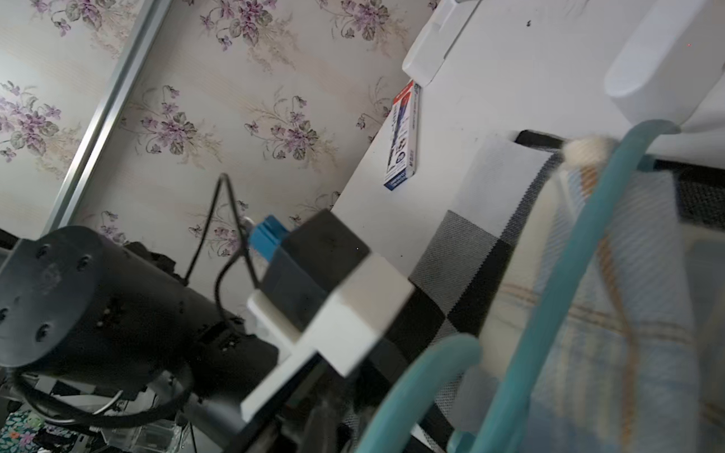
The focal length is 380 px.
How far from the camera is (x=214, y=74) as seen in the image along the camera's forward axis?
0.606 metres

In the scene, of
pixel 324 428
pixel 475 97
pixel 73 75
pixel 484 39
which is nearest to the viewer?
pixel 324 428

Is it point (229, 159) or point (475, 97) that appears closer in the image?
point (475, 97)

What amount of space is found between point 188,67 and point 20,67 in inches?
9.37

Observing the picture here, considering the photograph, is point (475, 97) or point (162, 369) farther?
point (475, 97)

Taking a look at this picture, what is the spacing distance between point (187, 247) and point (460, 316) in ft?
1.829

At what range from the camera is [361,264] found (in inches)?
4.87

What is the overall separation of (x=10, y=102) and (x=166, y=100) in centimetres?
22.3

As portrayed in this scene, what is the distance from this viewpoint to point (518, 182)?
1.049ft

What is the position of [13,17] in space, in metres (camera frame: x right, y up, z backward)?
(-0.505, 0.282, -0.503)

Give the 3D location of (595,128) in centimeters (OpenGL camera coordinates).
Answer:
(17.4, 6.9, -29.4)

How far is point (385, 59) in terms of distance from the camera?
0.670 m

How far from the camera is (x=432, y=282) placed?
357mm

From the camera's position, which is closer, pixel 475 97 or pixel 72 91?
pixel 475 97

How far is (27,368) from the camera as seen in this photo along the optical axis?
136 mm

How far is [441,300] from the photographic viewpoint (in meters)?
0.342

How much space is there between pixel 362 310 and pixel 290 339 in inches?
1.34

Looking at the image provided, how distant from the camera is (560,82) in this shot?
34.4cm

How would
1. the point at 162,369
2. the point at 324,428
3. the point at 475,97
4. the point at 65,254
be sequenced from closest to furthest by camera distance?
the point at 324,428 < the point at 65,254 < the point at 162,369 < the point at 475,97

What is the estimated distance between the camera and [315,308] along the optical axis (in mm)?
121

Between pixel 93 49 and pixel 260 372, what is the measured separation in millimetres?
596

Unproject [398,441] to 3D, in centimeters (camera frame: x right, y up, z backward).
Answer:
(0.7, -3.9, -7.6)

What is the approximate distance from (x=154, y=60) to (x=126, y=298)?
0.557 m
